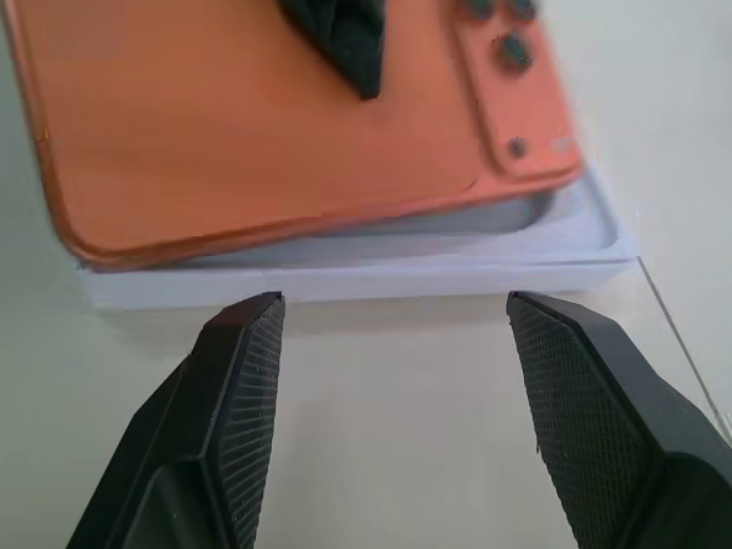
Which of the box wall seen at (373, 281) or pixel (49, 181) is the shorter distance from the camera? Pixel (49, 181).
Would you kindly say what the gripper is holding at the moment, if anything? Nothing; its jaws are empty.
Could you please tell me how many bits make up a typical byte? Eight bits.
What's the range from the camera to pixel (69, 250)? 4.0 inches.
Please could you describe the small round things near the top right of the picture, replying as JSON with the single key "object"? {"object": "dark knob-like pieces on an orange strip"}
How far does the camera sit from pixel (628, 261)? 7.7 inches.
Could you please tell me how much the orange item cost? Sorry, the photo can't tell its price.
